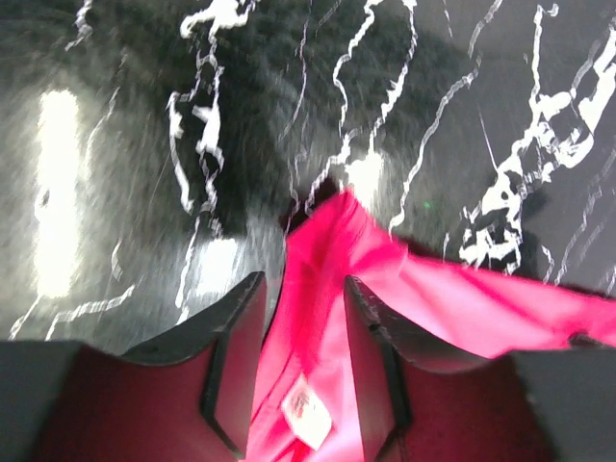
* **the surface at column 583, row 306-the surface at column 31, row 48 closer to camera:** surface at column 31, row 48
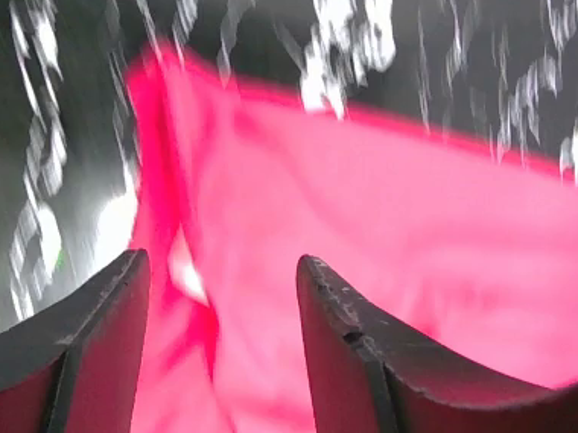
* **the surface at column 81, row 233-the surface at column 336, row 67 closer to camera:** surface at column 81, row 233
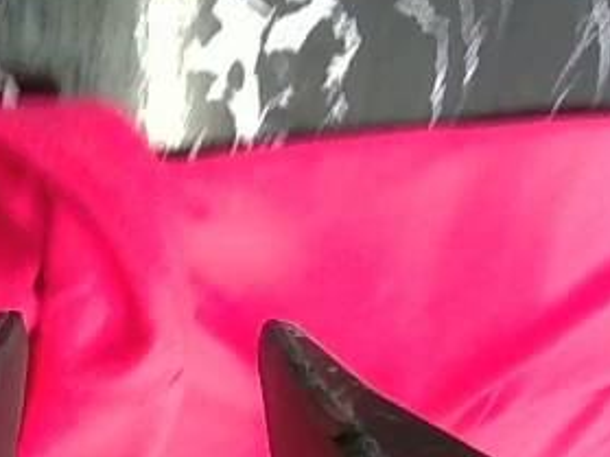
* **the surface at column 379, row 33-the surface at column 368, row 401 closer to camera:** surface at column 368, row 401
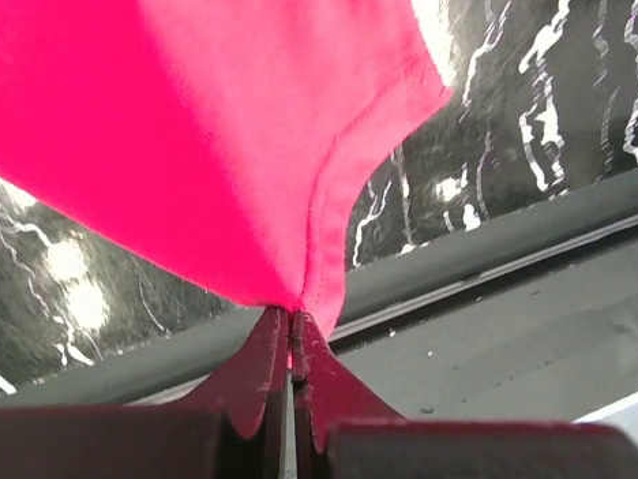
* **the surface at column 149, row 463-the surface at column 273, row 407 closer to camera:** surface at column 149, row 463
